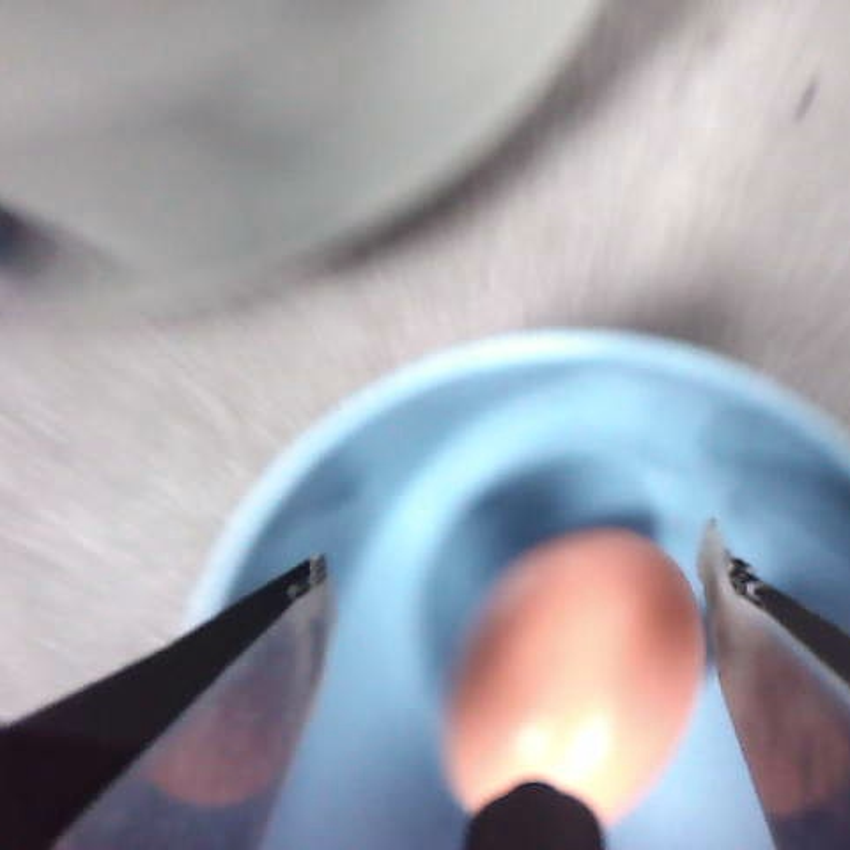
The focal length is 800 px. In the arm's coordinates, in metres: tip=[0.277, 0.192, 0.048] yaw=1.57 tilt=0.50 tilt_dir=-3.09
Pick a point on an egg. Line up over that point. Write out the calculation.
Egg: at (579, 664)
Going straight down, the gripper lands at: (522, 574)
Offset right in the picture ≈ 0.010 m
Offset up in the picture ≈ -0.015 m
Picture right, in the arm's axes = (cos(yaw), sin(yaw)) = (cos(1.57), sin(1.57)) = (0.001, 1.000)
Picture up, in the arm's axes = (-sin(yaw), cos(yaw)) = (-1.000, 0.001)
Move = offset right * picture right + offset up * picture up = 0.010 * (0.001, 1.000) + (-0.015) * (-1.000, 0.001) = (0.015, 0.010) m
New position = tip + move = (0.277, 0.192) + (0.015, 0.010) = (0.292, 0.202) m
Length of the move = sqrt(0.015^2 + 0.010^2) = 0.018 m
Lined up to begin with (within 0.02 m)? 0.018 < 0.02, so yes
